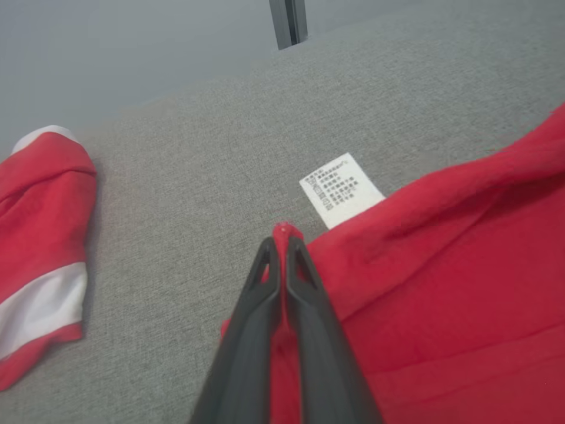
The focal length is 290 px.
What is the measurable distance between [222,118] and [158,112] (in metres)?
0.094

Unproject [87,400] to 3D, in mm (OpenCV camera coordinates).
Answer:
(-101, 98, 144)

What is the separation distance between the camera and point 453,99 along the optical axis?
21.6cm

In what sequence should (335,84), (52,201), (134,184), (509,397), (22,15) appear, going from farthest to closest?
(22,15) → (335,84) → (134,184) → (52,201) → (509,397)

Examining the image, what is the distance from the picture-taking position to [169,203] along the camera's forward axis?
0.212 m

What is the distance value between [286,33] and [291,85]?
0.406 metres

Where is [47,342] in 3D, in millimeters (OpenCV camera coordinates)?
(-131, 73, 156)

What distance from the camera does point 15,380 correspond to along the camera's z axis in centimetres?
15.6

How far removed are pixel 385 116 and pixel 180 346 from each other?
0.675 ft

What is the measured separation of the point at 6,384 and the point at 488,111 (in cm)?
35.0

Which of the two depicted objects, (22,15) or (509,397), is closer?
(509,397)

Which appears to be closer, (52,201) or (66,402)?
(66,402)

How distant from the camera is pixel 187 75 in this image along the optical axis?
23.42 inches

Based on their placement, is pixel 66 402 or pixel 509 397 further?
pixel 66 402

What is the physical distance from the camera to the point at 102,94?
1.886 feet

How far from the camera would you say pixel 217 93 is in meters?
0.309

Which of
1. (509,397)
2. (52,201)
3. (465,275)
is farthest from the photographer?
(52,201)

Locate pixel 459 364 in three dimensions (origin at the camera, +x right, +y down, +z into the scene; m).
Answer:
(0.075, 0.065, 0.117)

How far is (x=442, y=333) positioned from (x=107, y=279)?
0.194 metres

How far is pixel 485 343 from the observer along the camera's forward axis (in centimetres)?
12.2

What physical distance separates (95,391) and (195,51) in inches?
23.18

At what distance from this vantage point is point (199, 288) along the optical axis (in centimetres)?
16.7

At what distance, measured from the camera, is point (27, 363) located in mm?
157
